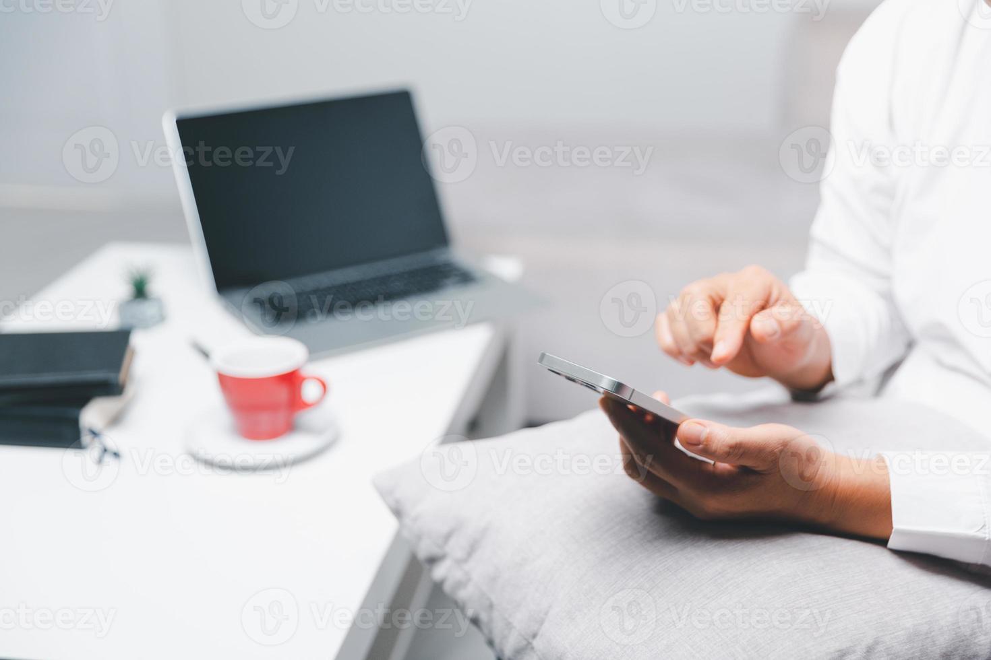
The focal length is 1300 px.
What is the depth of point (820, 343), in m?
1.113
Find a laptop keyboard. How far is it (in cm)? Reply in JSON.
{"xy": [385, 287], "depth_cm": 142.5}
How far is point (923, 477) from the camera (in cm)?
94.8
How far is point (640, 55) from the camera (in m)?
1.884
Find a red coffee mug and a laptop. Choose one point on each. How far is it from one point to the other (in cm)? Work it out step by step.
Red coffee mug: at (265, 384), depth ≈ 108.8 cm
Laptop: at (326, 221), depth ≈ 146.1 cm
Gap in the image plane ≈ 16.7 cm
Depth gap = 146.1 − 108.8 = 37.3 cm
Distance = √(gap in the image plane² + depth gap²) = √(16.7² + 37.3²) = 40.9 cm
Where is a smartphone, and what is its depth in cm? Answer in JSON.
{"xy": [611, 387], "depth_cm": 88.4}
